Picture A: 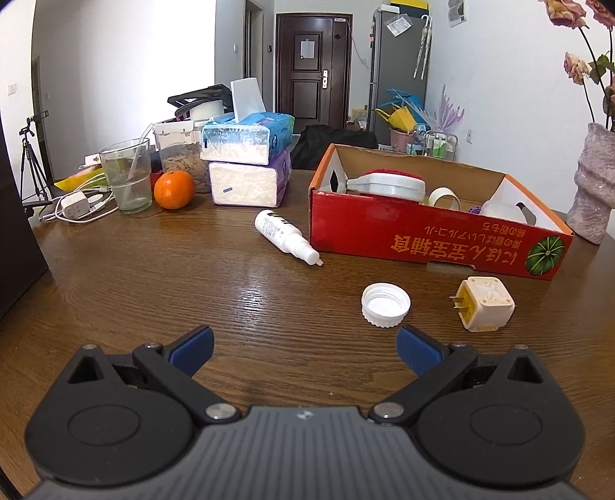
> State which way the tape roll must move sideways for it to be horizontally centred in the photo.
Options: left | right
left
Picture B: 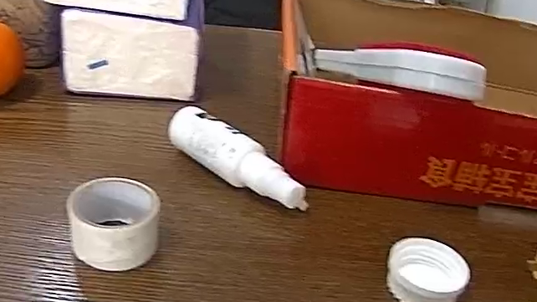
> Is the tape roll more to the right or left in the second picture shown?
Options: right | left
left
